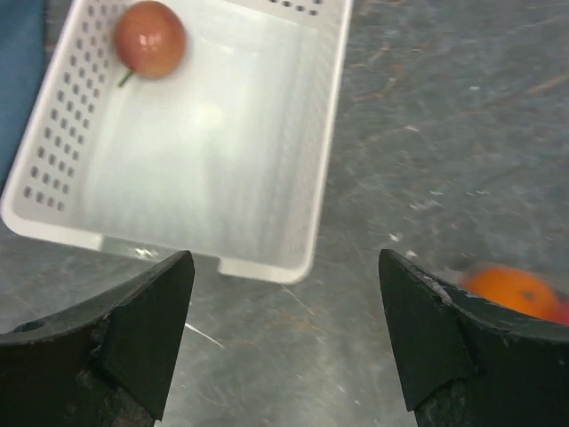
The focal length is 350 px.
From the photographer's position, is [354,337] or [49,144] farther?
[354,337]

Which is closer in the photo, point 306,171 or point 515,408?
point 515,408

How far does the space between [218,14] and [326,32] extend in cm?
11.8

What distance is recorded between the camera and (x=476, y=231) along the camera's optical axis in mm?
386

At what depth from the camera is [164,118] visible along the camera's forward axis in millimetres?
332

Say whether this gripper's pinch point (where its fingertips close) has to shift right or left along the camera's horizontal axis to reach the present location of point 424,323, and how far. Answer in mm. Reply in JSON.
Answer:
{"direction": "right", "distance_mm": 41}

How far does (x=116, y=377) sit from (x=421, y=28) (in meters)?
0.477

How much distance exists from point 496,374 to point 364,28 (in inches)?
16.61

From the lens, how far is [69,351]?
0.065m

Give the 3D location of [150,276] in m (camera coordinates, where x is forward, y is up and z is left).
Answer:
(0.112, -0.020, 0.045)

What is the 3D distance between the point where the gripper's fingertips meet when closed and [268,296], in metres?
0.188

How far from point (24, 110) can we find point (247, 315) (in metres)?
0.270

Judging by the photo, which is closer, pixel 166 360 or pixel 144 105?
pixel 166 360

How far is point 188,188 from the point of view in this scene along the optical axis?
1.069 ft

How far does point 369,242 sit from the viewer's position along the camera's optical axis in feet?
1.171

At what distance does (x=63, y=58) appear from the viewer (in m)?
0.247

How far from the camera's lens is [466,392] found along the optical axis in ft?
0.249

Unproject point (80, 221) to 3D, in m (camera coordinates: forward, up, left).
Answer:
(0.301, -0.007, 0.183)

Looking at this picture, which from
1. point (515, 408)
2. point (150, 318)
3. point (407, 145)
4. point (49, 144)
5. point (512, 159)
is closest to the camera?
point (515, 408)

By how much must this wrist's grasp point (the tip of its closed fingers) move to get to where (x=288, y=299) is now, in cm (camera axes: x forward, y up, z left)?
(18.0, -6.3, -0.1)

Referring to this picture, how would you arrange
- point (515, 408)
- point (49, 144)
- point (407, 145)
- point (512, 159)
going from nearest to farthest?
point (515, 408)
point (49, 144)
point (407, 145)
point (512, 159)

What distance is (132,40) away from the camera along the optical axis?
0.295 meters

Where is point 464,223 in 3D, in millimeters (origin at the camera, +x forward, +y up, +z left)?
(384, -12, -194)

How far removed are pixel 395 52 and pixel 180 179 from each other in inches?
11.33

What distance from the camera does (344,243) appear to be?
35.1cm

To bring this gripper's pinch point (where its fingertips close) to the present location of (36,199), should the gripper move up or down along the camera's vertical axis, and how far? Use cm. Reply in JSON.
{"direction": "up", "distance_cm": 2.9}

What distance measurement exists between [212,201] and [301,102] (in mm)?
139
